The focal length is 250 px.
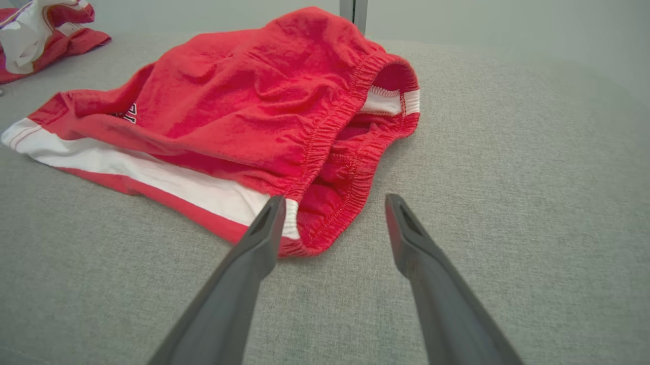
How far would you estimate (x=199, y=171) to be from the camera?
20.0 centimetres

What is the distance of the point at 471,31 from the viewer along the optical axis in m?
0.641

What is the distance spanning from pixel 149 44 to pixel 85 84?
126mm

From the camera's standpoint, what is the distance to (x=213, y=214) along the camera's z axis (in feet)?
0.576

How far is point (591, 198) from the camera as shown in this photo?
0.195 meters

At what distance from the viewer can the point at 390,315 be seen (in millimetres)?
155

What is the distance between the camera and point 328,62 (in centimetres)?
20.3

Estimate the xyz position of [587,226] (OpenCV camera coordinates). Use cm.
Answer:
(19.8, 3.3, 18.1)

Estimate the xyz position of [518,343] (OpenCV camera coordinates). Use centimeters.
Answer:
(11.6, 9.7, 14.4)

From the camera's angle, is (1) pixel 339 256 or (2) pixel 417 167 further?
(2) pixel 417 167

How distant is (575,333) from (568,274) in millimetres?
37

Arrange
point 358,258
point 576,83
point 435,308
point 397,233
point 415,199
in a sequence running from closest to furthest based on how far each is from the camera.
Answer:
point 435,308
point 397,233
point 358,258
point 415,199
point 576,83

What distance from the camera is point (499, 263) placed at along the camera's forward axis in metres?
0.168

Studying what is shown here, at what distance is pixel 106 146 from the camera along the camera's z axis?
21.5 cm

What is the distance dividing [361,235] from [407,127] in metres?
0.107

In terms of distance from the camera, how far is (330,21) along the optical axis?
0.630 feet

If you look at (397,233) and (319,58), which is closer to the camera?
(397,233)

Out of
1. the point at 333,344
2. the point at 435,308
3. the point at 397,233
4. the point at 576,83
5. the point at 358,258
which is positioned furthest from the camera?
the point at 576,83

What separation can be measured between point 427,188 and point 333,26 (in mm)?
148

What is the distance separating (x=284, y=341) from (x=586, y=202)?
0.253m

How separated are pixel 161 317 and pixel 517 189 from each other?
10.97 inches

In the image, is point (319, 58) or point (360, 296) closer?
point (360, 296)

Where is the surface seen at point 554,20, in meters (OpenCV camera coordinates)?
(0.562, -0.398, 0.579)
